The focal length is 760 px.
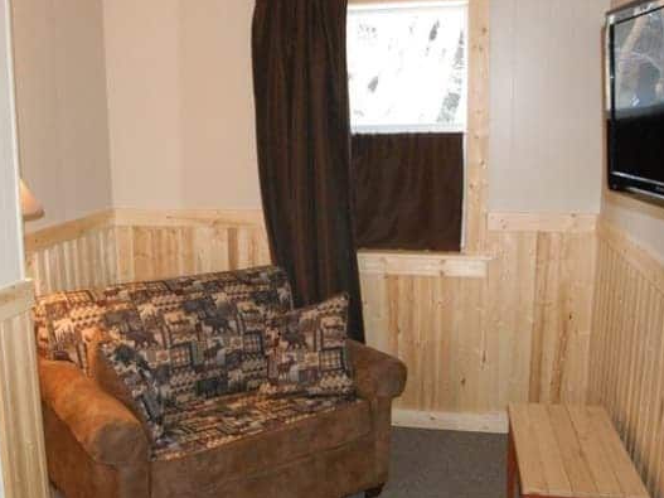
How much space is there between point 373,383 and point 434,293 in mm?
953

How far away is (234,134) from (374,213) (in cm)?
85

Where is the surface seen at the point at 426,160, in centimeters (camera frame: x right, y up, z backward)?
(47, 44, -386)

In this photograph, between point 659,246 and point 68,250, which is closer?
point 659,246

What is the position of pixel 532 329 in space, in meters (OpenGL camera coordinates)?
(1.00, -0.41, -3.89)

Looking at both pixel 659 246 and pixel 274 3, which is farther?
pixel 274 3

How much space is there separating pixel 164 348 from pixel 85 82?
4.97ft

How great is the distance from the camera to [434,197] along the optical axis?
12.8 feet

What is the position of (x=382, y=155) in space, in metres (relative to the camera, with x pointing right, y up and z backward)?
(0.25, 0.48, -3.88)

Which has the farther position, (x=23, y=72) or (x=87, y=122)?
(x=87, y=122)

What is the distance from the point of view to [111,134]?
13.3 feet

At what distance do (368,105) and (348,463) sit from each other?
1796 mm

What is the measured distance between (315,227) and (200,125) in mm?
849

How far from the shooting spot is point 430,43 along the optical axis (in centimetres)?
378

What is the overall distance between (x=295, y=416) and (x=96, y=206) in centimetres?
171

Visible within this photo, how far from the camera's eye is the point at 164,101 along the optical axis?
400 cm

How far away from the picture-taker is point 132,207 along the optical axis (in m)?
4.13

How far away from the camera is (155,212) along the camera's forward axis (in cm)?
411

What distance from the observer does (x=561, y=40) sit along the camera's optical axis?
3645mm

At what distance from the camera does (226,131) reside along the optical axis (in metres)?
3.97

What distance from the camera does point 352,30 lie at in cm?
382
